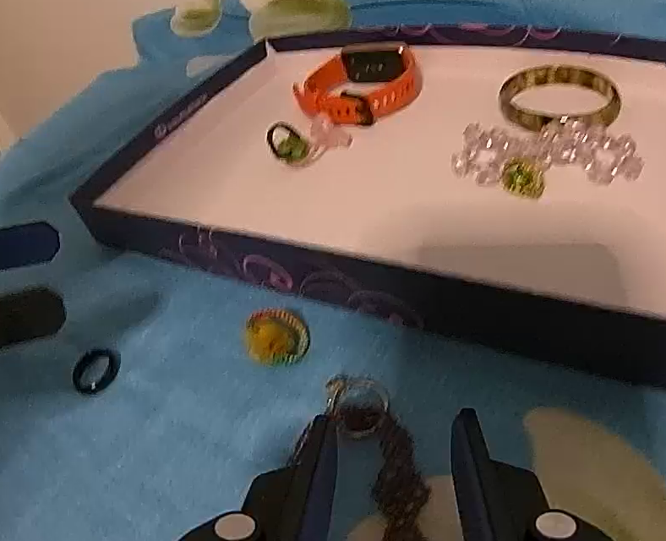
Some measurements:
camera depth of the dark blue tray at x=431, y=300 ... 14.9 cm
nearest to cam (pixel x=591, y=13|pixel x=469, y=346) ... pixel x=469, y=346
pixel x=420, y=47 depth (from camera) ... 28.9 cm
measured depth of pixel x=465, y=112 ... 25.1 cm
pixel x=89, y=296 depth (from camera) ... 23.9 cm
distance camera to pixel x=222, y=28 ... 48.3 cm
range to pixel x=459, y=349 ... 15.6 cm
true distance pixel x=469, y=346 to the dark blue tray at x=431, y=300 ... 2.1 cm
